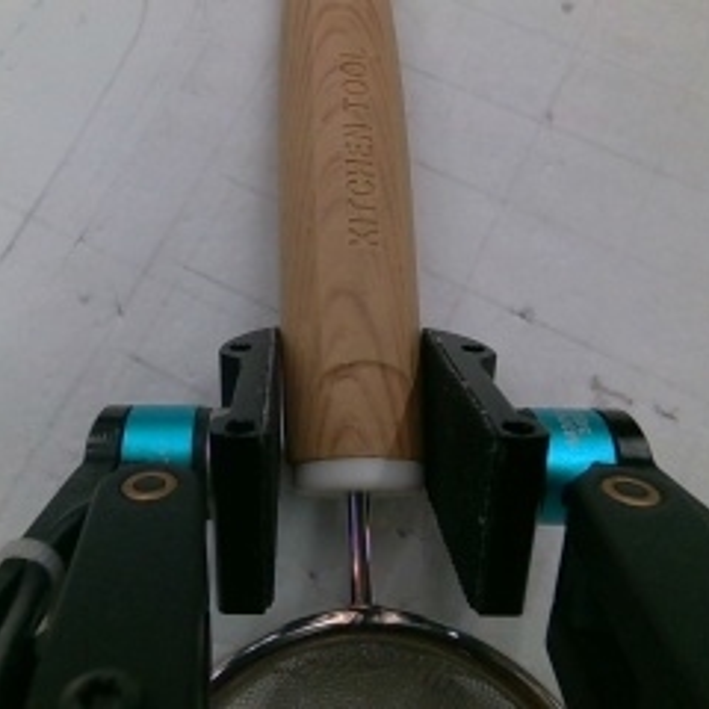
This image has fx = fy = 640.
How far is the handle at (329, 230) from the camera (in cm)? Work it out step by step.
Real span ≈ 1.9 cm
Edge pixels: (282, 232), (412, 229)
Span in the image = √((412 − 282)² + (232 − 229)²) = 130 px
Depth = focal length × real span / span in the image = 640 × 1.9 / 130 = 9.4 cm
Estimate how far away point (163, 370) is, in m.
0.11
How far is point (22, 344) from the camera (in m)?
0.12
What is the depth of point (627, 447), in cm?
7.3
